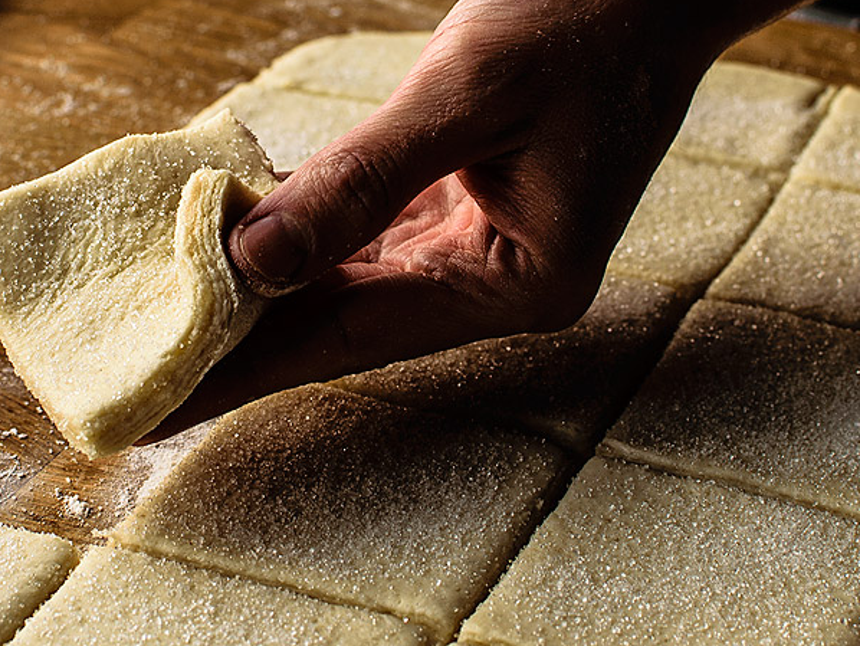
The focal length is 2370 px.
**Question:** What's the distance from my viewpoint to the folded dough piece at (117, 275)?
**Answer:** 53.0 centimeters.

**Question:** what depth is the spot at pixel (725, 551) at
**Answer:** 50.7 centimeters.

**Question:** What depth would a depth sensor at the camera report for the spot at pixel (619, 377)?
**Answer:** 55.9 centimeters.

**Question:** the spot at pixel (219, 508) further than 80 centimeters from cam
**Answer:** No.

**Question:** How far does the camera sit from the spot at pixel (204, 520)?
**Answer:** 51.4 centimeters.

